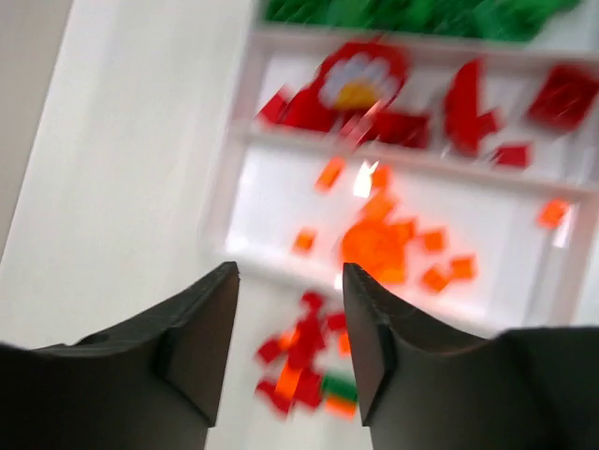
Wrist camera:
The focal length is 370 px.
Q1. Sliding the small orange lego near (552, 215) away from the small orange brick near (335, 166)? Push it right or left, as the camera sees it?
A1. right

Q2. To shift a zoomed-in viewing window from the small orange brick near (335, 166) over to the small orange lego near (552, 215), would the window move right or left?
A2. right

